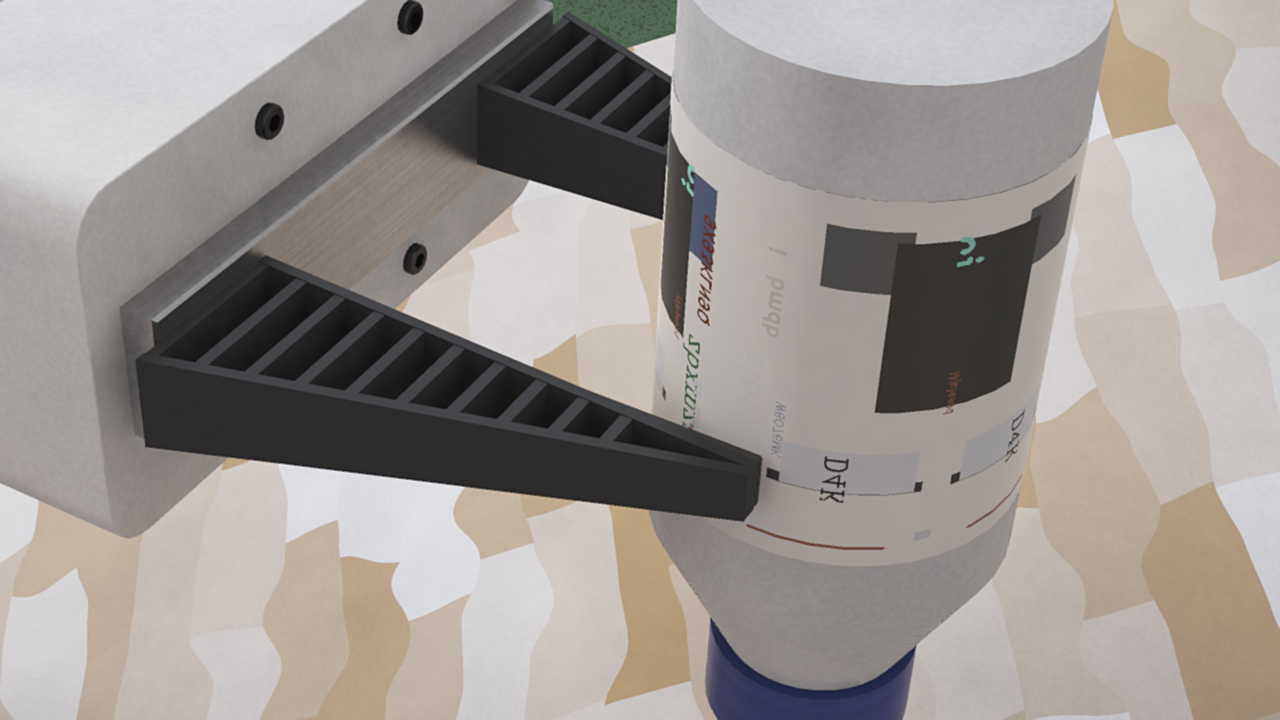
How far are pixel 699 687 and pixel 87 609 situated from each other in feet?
0.569

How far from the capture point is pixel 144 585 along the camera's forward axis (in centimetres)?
57.6

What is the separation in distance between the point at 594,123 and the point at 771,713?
90 mm

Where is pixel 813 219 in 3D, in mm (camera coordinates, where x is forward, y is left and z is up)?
(255, -20, 16)

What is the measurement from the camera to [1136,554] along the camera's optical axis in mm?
485

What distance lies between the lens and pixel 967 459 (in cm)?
27.9

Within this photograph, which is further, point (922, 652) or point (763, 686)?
point (922, 652)

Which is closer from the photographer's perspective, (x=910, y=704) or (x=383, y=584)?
(x=910, y=704)

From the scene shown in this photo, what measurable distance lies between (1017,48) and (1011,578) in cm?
25.8

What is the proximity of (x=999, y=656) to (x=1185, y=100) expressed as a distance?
0.173 meters

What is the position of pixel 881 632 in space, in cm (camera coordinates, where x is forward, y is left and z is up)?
(29.3, -3.1, -3.5)

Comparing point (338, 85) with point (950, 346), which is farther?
point (338, 85)

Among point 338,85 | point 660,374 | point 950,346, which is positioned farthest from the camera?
point 338,85

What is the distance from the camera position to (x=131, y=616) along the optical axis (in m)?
0.570

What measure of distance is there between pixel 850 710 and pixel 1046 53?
0.353ft

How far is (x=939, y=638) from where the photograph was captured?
1.595 ft

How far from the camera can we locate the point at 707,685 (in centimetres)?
33.0

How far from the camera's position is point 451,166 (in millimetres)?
340

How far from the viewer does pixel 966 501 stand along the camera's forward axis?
28.4cm

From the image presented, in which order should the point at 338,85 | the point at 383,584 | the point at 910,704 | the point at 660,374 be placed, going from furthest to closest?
1. the point at 383,584
2. the point at 910,704
3. the point at 338,85
4. the point at 660,374

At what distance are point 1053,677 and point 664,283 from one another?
218mm

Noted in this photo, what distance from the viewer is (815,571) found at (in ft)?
0.938

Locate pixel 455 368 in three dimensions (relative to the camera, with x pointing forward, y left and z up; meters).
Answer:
(0.289, 0.024, -0.001)
